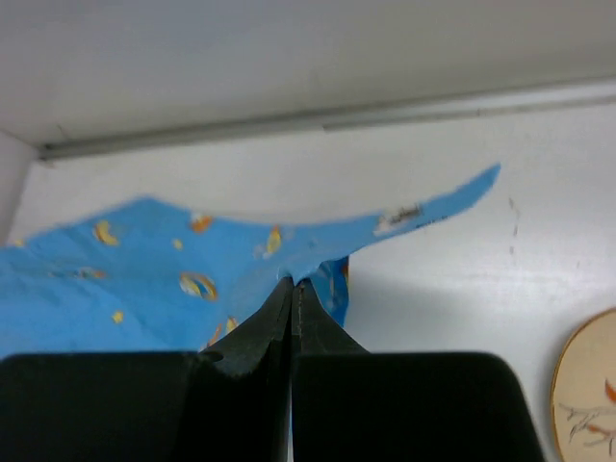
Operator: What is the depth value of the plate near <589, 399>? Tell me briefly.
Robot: Close to 34.0 centimeters.
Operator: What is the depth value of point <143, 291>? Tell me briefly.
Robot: Close to 50.2 centimeters.
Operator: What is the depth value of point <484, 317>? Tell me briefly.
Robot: Close to 40.1 centimeters.
